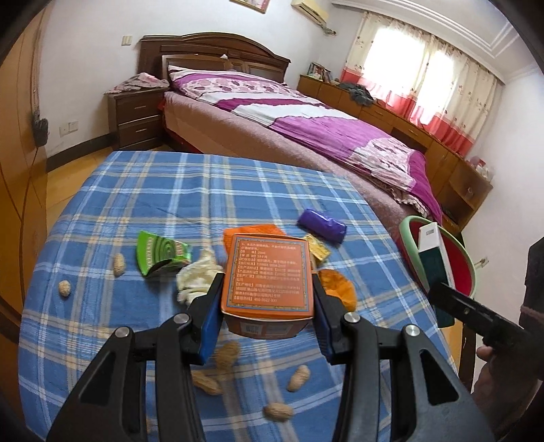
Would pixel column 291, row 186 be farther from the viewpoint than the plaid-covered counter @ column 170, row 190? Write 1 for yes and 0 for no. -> 1
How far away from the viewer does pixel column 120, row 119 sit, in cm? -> 107.3 centimetres
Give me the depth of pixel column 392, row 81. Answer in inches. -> 88.2 inches
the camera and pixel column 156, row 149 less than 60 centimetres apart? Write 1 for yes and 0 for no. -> 0
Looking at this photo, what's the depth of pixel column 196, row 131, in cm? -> 117.0 centimetres
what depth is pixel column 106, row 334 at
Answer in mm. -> 130 millimetres
